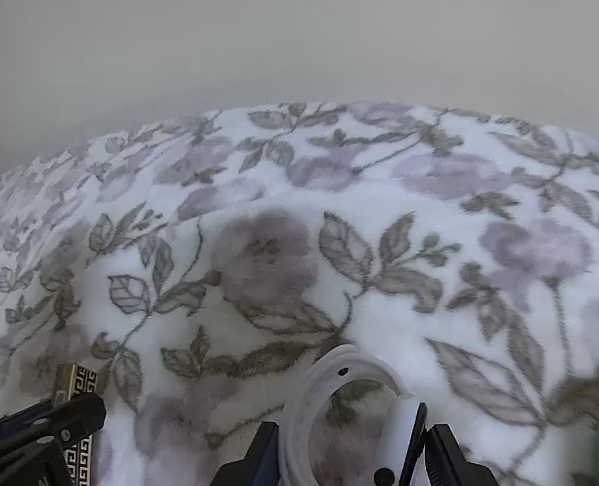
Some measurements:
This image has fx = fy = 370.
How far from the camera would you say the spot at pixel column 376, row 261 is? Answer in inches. 7.6
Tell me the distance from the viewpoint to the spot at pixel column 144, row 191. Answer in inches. 12.0
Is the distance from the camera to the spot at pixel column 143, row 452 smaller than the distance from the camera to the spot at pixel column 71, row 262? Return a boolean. True
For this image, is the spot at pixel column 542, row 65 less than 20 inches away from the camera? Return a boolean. True
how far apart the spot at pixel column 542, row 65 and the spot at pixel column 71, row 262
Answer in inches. 16.8
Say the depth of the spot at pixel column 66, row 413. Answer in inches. 5.0
